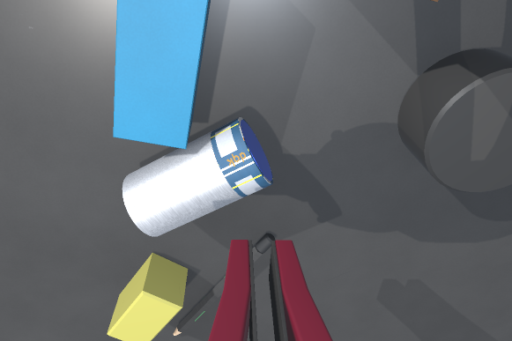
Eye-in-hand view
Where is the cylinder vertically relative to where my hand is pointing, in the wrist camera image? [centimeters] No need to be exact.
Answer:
up: 4
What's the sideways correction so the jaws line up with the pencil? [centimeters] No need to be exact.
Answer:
left: 2
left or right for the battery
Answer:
left
